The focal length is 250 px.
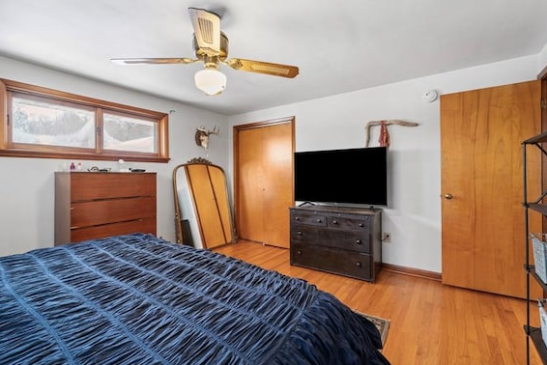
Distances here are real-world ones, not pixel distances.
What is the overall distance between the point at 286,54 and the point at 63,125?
258cm

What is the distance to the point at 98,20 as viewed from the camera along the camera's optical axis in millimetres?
1714

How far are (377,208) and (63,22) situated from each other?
355 cm

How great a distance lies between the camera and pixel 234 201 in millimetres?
4664

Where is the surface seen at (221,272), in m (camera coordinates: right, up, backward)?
(-0.28, -0.49, -1.35)

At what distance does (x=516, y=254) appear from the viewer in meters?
2.38

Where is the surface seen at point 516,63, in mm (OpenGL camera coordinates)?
(2367, 1169, -2453)

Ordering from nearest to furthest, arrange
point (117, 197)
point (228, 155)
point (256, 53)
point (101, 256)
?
point (101, 256)
point (256, 53)
point (117, 197)
point (228, 155)

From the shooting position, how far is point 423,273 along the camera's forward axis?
2.95m

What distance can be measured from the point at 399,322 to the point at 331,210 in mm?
1350

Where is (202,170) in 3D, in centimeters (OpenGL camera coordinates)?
(-122, 21, -416)

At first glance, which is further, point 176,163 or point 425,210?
point 176,163

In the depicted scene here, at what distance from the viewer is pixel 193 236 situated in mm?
3865

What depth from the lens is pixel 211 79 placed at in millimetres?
1657

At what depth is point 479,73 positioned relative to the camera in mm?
2616

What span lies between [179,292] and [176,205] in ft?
9.30

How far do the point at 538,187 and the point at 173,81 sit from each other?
382cm

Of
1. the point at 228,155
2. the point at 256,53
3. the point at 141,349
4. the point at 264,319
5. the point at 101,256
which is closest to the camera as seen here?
the point at 141,349

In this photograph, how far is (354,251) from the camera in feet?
9.44

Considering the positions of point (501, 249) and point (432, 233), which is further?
point (432, 233)

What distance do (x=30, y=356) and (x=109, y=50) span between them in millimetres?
2321

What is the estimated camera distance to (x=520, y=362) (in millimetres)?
1636

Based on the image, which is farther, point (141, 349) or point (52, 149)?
point (52, 149)
